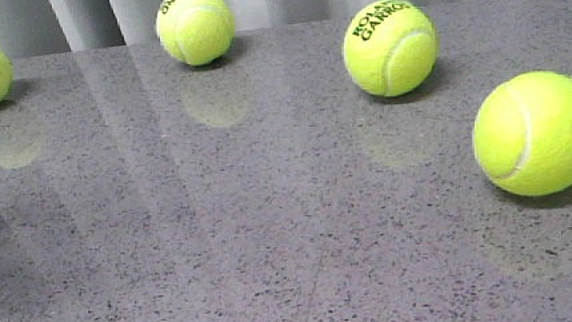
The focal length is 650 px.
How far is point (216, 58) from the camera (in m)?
0.61
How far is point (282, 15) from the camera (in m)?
0.66
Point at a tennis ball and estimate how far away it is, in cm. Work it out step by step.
Pixel: (391, 38)
Endpoints: (348, 27), (431, 68)
Apparent span = √((431 − 348)² + (68 − 27)²) = 93 px
Actual span ≈ 6.6 cm
Distance = focal length × actual span / apparent span = 650 × 6.6 / 93 = 46.1 cm
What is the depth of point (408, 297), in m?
0.33
